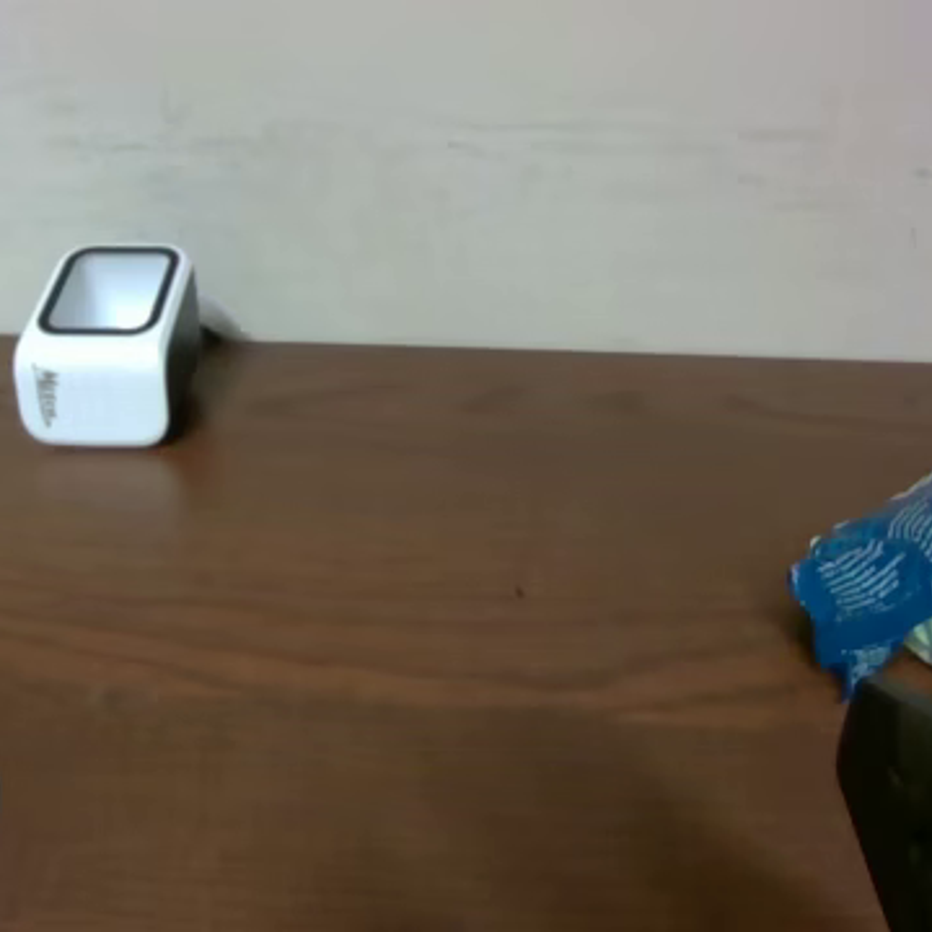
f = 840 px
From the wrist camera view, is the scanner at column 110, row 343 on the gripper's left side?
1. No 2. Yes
2
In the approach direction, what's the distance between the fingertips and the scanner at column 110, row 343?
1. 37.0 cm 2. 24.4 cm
1
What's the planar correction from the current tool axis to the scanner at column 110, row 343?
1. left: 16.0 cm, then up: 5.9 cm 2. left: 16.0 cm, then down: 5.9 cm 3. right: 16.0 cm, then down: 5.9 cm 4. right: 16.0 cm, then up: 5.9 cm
2
